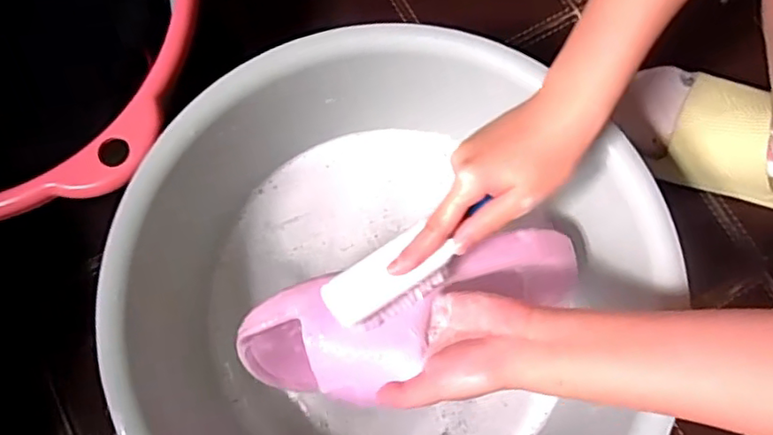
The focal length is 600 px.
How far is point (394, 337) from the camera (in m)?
0.404
